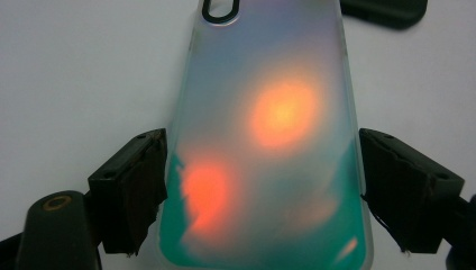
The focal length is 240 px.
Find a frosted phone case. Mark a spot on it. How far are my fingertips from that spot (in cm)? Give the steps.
Where the fingertips would meet: pixel (258, 151), depth ≈ 11.4 cm
Frosted phone case: pixel (263, 210), depth ≈ 8.5 cm
Forward = object depth - fingertip depth = 8.5 - 11.4 = -2.9 cm
Right of the fingertips ≈ -0.1 cm
Down from the fingertips ≈ 1.9 cm
Straight-line distance = √(forward² + right² + down²) = √((-2.9)² + (-0.1)² + 1.9²) = 3.5 cm
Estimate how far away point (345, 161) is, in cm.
8.8
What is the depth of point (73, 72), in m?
0.145
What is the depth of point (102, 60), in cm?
14.7
